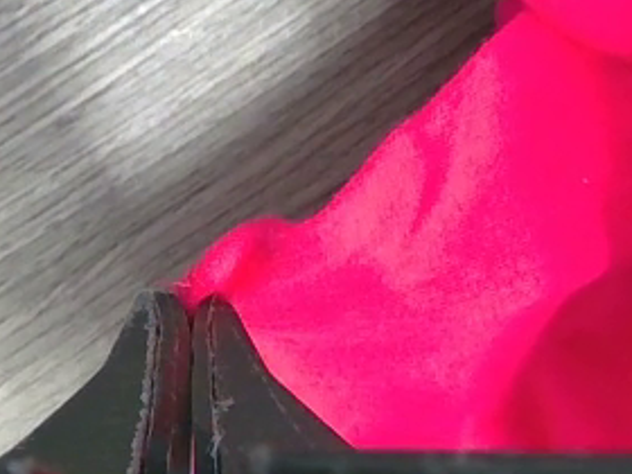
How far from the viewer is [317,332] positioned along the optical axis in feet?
0.503

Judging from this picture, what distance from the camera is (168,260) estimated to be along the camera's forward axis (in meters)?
0.171

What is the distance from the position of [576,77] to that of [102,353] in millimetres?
100

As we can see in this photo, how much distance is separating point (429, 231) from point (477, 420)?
0.123ft

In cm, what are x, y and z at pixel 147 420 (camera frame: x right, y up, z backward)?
(-1.7, -1.9, -8.9)

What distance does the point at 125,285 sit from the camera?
170 millimetres

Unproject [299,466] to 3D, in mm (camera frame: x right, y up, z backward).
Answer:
(-1, -9, -35)

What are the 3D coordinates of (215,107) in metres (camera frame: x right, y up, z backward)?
(-0.019, 0.025, -0.166)

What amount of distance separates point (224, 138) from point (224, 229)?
0.018 m

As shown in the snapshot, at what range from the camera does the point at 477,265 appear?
153 mm

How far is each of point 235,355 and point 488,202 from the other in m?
0.060

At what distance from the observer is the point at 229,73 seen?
0.165 meters

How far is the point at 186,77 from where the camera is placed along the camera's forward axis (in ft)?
0.535

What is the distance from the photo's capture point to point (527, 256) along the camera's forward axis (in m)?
0.154

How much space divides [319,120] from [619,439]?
0.076 metres

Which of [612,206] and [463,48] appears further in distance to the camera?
[463,48]

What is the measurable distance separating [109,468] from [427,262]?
0.281 ft

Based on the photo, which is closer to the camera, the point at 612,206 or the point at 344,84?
the point at 612,206

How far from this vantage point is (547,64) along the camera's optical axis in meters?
0.148

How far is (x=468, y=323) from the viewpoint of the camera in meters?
0.156
